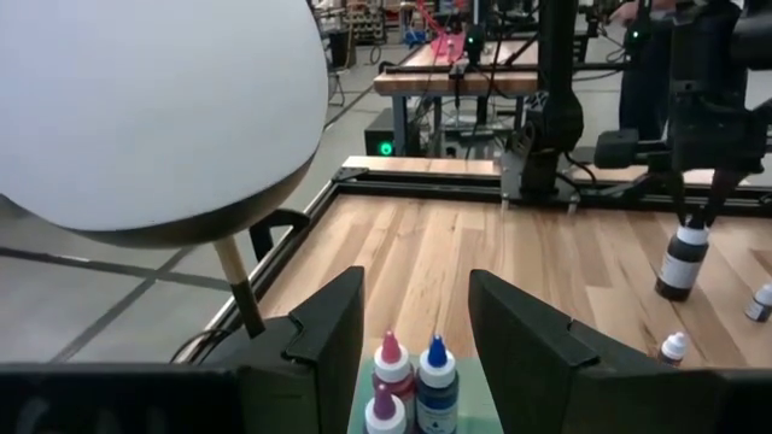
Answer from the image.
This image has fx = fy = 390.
### Based on the image, should the gripper go left or right to retreat from the green tray at (471, 396)?
left

### To bring the green tray at (471, 396) to the white cap at (673, 345), is the motion to the right or to the left in the image?
right

